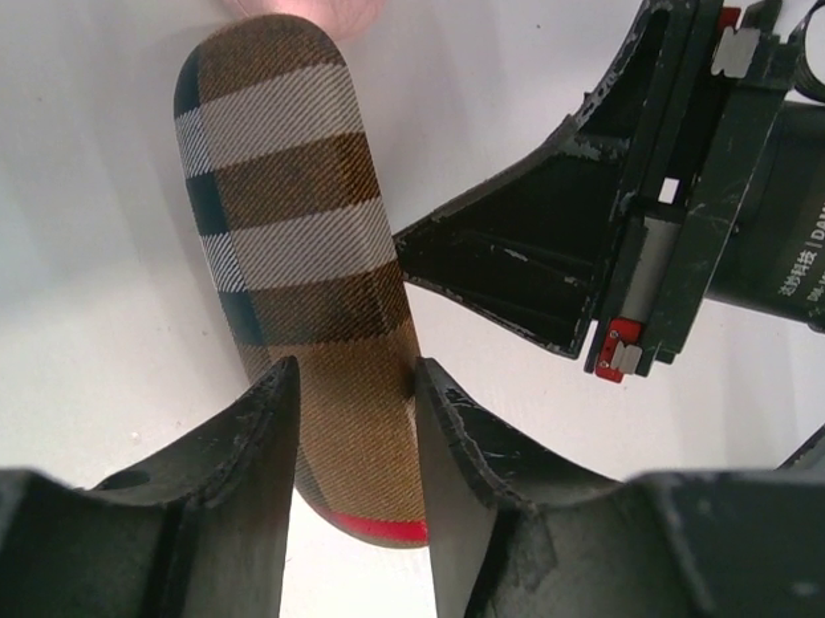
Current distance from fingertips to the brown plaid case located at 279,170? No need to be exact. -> 54 millimeters
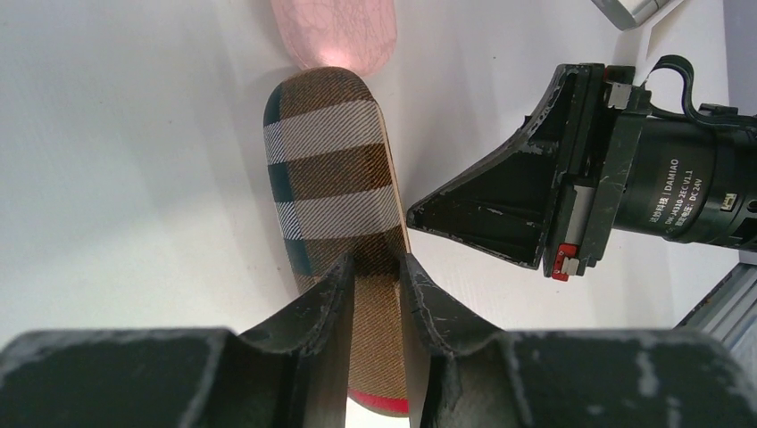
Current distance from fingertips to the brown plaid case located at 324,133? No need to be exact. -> 52 millimeters
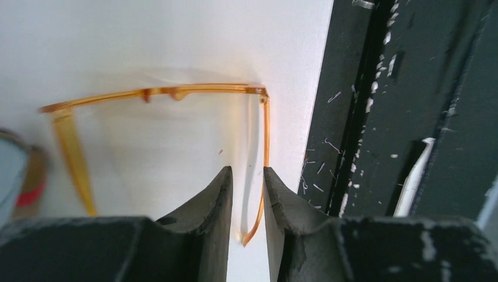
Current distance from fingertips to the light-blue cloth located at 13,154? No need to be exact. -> 187 millimeters
